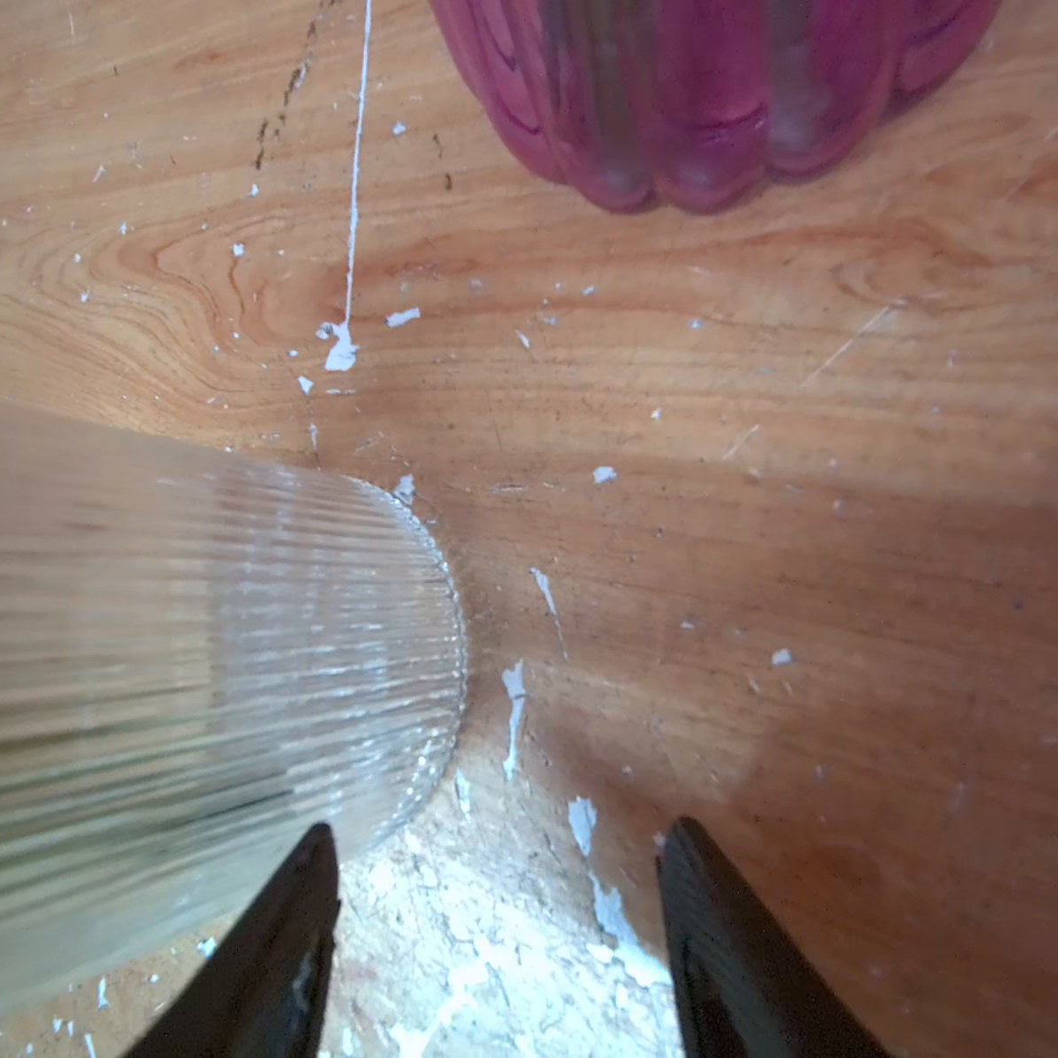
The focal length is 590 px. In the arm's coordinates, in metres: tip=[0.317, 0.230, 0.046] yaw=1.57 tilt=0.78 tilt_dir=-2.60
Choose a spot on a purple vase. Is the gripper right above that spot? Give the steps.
Purple vase: pixel (638, 97)
Where the gripper would land: (562, 801)
Error right in the image ≈ 0.029 m
Error up in the image ≈ 0.113 m
Image right, in the arm's axes = (cos(yaw), sin(yaw)) = (cos(1.57), sin(1.57)) = (0.001, 1.000)
Image up, in the arm's axes = (-sin(yaw), cos(yaw)) = (-1.000, 0.001)
Move = error right · image right + error up · image up = 0.029 · (0.001, 1.000) + 0.113 · (-1.000, 0.001) = (-0.113, 0.029) m
Goal = tip + move = (0.317, 0.230) + (-0.113, 0.029) = (0.204, 0.259) m
Length of the move = √((-0.113)² + 0.029²) = 0.117 m
Lined up (within 0.02 m)? 0.117 ≥ 0.02, so no
